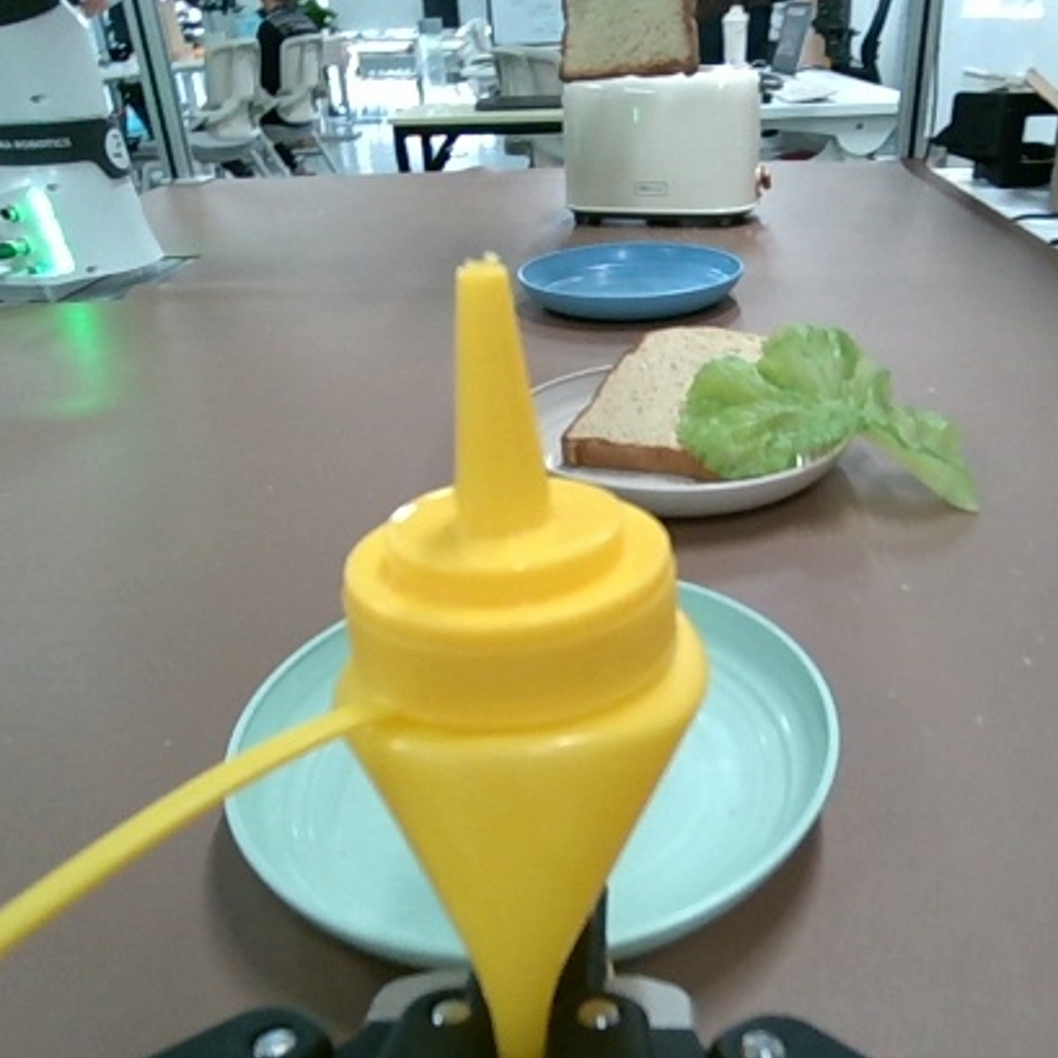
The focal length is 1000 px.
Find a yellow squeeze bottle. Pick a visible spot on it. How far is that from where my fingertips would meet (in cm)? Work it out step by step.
Where the fingertips would meet: at (556, 940), depth ≈ 16.4 cm
Yellow squeeze bottle: at (526, 668), depth ≈ 10.6 cm
Forward = object depth - fingertip depth = 10.6 - 16.4 = -5.8 cm
Right of the fingertips ≈ 0.1 cm
Down from the fingertips ≈ -5.0 cm
Total distance = sqrt(forward^2 + right^2 + down^2) = sqrt((-5.8)^2 + 0.1^2 + (-5.0)^2) = 7.7 cm
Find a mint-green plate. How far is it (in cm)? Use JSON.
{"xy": [738, 798], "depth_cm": 32.6}
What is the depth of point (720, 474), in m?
0.53
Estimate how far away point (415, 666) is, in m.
0.11
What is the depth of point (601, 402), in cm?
58.7
